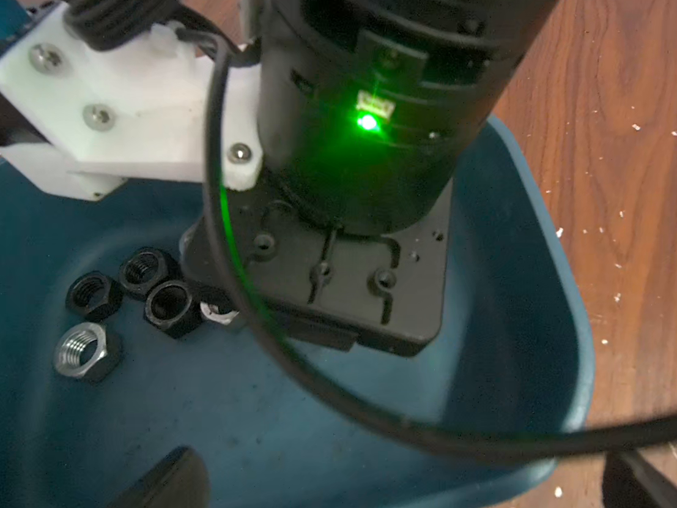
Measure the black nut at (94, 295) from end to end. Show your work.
Physical span ≈ 2.6 cm
Opposite edges: (73, 282), (117, 310)
Span in the image = √((117 − 73)² + (310 − 282)²) = 52 px
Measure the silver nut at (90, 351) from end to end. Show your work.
Physical span ≈ 3.0 cm
Opposite edges: (56, 344), (120, 358)
Span in the image = √((120 − 56)² + (358 − 344)²) = 66 px
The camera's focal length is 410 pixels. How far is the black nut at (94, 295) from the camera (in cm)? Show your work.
Distance = focal length × physical span ÷ span in the image = 410 × 2.6 ÷ 52 = 20.5 cm
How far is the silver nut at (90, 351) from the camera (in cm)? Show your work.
Distance = focal length × physical span ÷ span in the image = 410 × 3.0 ÷ 66 = 18.6 cm
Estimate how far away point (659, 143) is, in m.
0.269
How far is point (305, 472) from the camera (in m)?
0.179
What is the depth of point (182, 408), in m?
0.191
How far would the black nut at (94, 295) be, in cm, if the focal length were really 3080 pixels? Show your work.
Distance = focal length × physical span ÷ span in the image = 3080 × 2.6 ÷ 52 = 154.0 cm
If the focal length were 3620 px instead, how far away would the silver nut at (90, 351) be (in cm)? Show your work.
Distance = focal length × physical span ÷ span in the image = 3620 × 3.0 ÷ 66 = 164.5 cm
